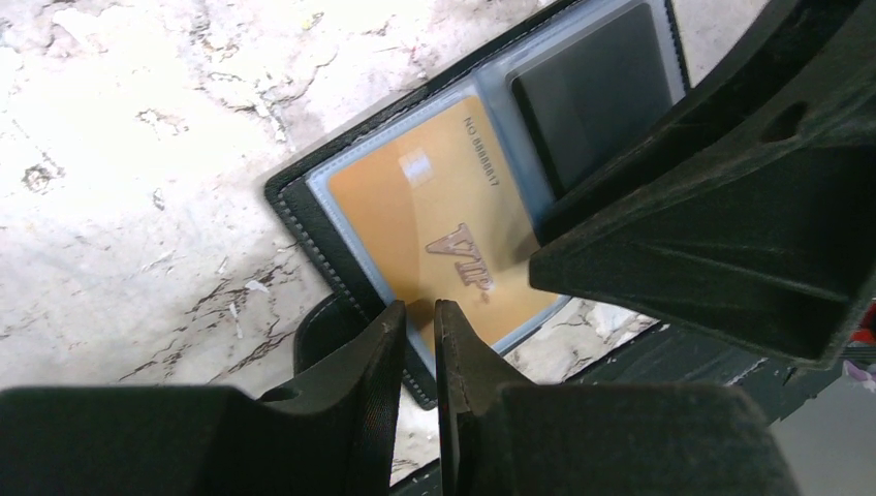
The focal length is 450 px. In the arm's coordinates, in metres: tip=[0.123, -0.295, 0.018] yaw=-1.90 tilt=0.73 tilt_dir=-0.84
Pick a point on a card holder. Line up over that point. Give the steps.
Card holder: pixel (485, 72)
Spot straight below the gripper: (416, 305)
Error right in the image ≈ 0.022 m
Error up in the image ≈ 0.075 m
Image right, in the arm's axes = (cos(yaw), sin(yaw)) = (cos(-1.90), sin(-1.90)) = (-0.323, -0.946)
Image up, in the arm's axes = (-sin(yaw), cos(yaw)) = (0.946, -0.323)
Move = error right · image right + error up · image up = 0.022 · (-0.323, -0.946) + 0.075 · (0.946, -0.323) = (0.064, -0.045) m
Goal = tip + move = (0.123, -0.295) + (0.064, -0.045) = (0.187, -0.340) m
Distance to move = √(0.064² + (-0.045)²) = 0.078 m
Already lined up (within 0.02 m)? 0.078 ≥ 0.02, so no
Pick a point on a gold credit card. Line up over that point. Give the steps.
Gold credit card: pixel (427, 195)
Spot straight below the gripper: (416, 305)
Error right in the image ≈ 0.003 m
Error up in the image ≈ 0.037 m
Image right, in the arm's axes = (cos(yaw), sin(yaw)) = (cos(-1.90), sin(-1.90)) = (-0.323, -0.946)
Image up, in the arm's axes = (-sin(yaw), cos(yaw)) = (0.946, -0.323)
Move = error right · image right + error up · image up = 0.003 · (-0.323, -0.946) + 0.037 · (0.946, -0.323) = (0.034, -0.015) m
Goal = tip + move = (0.123, -0.295) + (0.034, -0.015) = (0.157, -0.310) m
Distance to move = √(0.034² + (-0.015)²) = 0.037 m
Already lined up (within 0.02 m)? 0.037 ≥ 0.02, so no
